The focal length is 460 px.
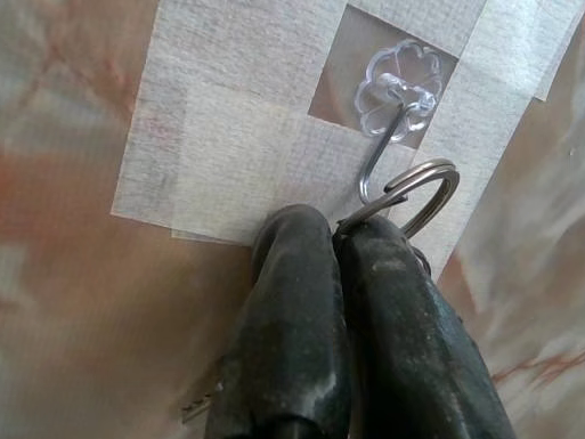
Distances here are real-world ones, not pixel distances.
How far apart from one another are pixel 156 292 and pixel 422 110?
0.246 feet

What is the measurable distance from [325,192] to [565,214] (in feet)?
0.35

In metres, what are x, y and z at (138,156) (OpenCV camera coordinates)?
(-0.029, -0.012, 0.087)

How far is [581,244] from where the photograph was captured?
181mm

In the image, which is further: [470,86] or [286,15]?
[470,86]

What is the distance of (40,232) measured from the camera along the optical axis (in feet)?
0.28

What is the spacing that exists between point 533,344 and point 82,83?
0.691 ft

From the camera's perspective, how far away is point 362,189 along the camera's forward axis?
0.11 meters

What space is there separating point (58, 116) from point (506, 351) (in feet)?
0.64

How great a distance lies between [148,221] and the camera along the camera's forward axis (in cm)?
9.4

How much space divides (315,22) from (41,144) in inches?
2.15

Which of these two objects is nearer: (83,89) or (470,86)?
(83,89)

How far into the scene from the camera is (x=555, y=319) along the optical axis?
8.12 inches

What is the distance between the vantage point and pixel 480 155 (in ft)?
0.42

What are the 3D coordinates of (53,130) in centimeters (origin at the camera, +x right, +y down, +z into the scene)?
(-4.1, -1.5, 7.8)

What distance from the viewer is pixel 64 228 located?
8.8cm

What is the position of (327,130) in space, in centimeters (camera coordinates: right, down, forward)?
(0.8, -2.0, 10.2)

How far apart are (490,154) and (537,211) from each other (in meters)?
0.04

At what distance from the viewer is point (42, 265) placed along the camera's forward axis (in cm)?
8.9

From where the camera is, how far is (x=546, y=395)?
25.2 centimetres
